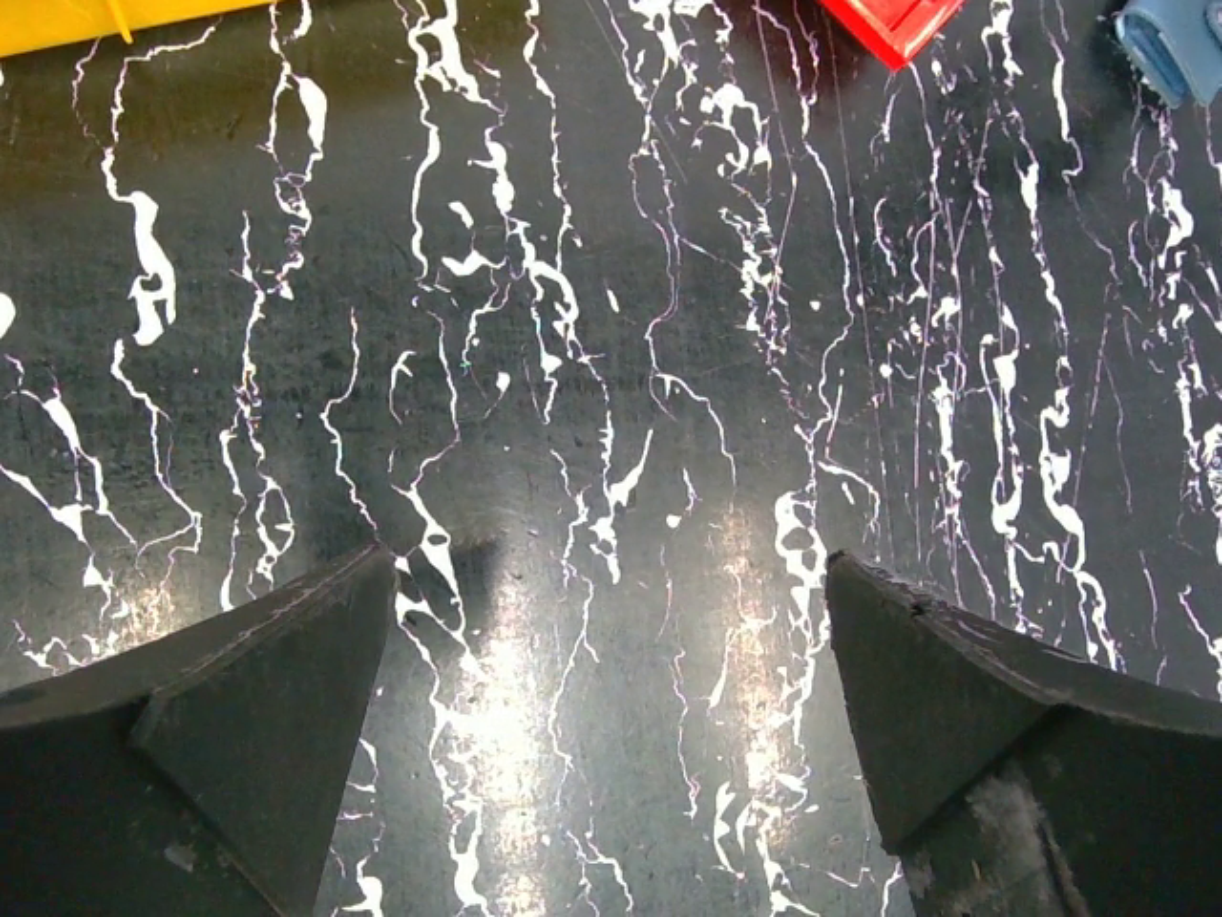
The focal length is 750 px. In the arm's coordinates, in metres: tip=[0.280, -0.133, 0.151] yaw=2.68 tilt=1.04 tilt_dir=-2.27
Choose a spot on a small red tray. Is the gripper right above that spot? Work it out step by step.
Small red tray: pixel (898, 29)
Spot straight below the gripper: (469, 560)
Offset right in the picture ≈ 0.178 m
Offset up in the picture ≈ 0.240 m
Picture right, in the arm's axes = (cos(yaw), sin(yaw)) = (cos(2.68), sin(2.68)) = (-0.895, 0.445)
Picture up, in the arm's axes = (-sin(yaw), cos(yaw)) = (-0.445, -0.895)
Move = offset right * picture right + offset up * picture up = 0.178 * (-0.895, 0.445) + 0.240 * (-0.445, -0.895) = (-0.266, -0.136) m
Target = tip + move = (0.280, -0.133) + (-0.266, -0.136) = (0.014, -0.269) m
Length of the move = sqrt((-0.266)^2 + (-0.136)^2) = 0.299 m
Lined up (within 0.02 m)? 0.299 >= 0.02, so no
